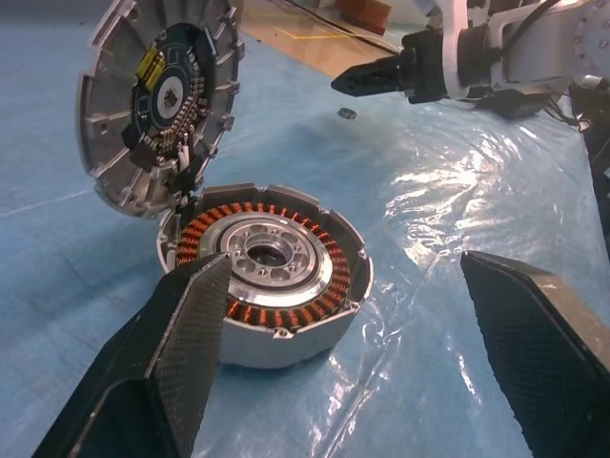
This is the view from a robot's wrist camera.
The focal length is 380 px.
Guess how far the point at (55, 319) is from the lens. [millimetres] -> 139
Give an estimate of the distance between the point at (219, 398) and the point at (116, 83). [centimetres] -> 10.9
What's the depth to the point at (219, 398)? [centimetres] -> 13.3
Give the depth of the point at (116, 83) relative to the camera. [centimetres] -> 11.0
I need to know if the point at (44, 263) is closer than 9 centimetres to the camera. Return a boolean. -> false
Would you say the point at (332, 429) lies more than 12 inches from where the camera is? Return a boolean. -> false
